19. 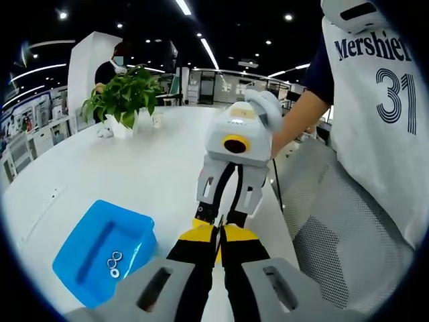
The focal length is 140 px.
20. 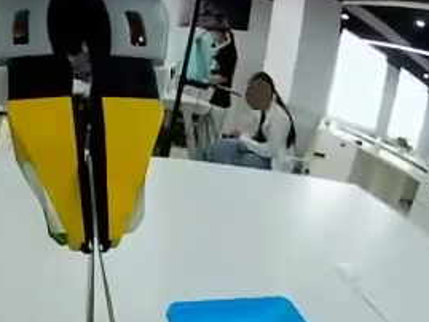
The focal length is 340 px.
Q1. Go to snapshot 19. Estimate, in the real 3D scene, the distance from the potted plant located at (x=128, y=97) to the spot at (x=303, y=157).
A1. 22.7 inches

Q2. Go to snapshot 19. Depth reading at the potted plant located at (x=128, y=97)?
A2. 15.5 inches

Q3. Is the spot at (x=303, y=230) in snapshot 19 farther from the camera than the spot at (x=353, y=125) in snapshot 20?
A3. nope

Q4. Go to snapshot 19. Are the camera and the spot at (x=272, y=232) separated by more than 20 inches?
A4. nope

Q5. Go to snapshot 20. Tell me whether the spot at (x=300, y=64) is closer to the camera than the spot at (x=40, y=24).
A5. nope

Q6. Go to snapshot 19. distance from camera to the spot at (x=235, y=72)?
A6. 189.5 inches

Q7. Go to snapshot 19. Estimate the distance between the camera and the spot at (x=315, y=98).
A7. 9.4 inches

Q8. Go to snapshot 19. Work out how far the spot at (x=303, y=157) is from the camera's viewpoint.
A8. 11.7 inches

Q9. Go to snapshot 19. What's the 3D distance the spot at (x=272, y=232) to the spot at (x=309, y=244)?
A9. 3.4 inches

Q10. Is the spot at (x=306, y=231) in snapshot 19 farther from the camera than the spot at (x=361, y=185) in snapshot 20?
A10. nope

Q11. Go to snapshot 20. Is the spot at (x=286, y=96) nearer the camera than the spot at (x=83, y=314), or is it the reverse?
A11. the spot at (x=83, y=314)

